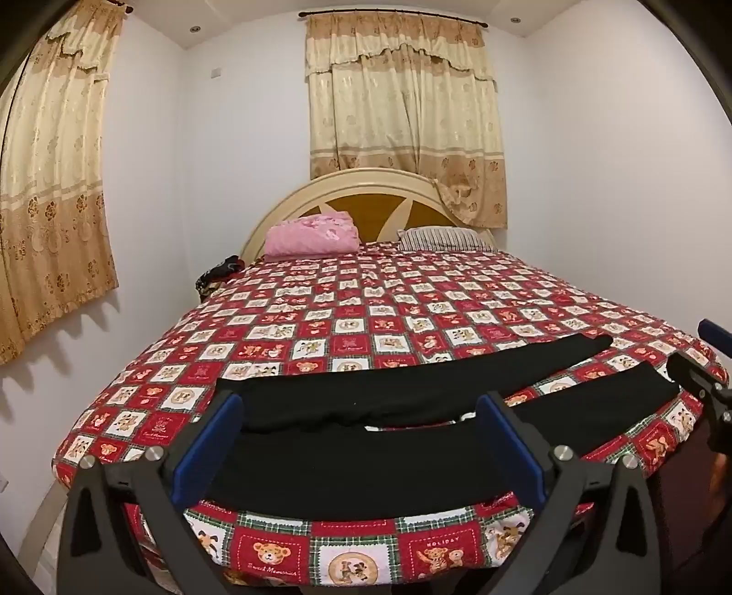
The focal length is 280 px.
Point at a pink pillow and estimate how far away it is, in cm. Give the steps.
Location: (316, 236)
Edge pixels: (264, 244), (357, 230)
Span in pixels = sqrt((357 - 264)^2 + (244 - 230)^2) = 94 px
True span: about 57.4 cm
Depth = focal length * true span / span in pixels = 280 * 57.4 / 94 = 171.0 cm
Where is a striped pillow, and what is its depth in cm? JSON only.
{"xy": [433, 238], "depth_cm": 167.7}
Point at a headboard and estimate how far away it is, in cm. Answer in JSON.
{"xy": [384, 201], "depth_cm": 186.9}
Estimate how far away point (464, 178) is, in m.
1.809
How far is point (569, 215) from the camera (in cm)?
164.7
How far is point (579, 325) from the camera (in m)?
0.618
